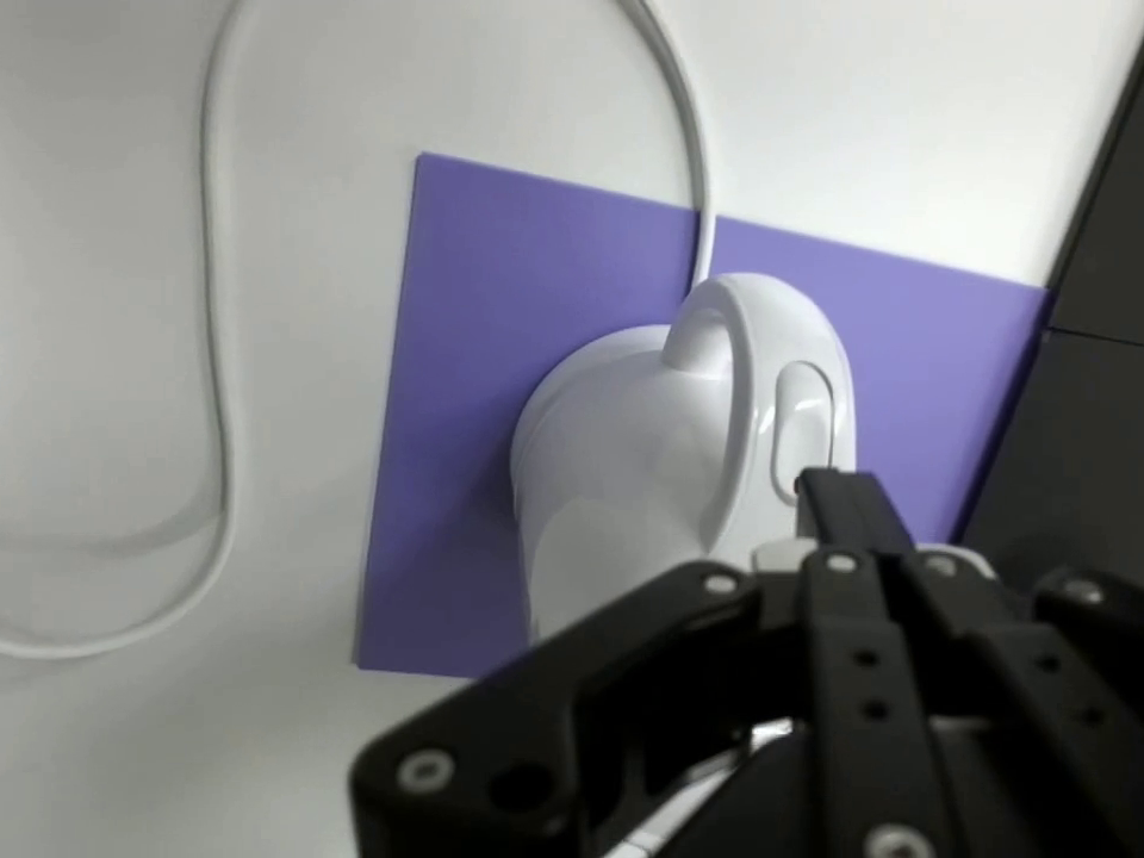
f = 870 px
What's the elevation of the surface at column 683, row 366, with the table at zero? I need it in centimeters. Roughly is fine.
It's 7 cm up.

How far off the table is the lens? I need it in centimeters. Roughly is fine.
It's 37 cm up.

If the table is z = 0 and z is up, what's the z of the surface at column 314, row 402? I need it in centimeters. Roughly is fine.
It's 0 cm up.

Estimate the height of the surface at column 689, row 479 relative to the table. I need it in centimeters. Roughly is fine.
It's 14 cm up.

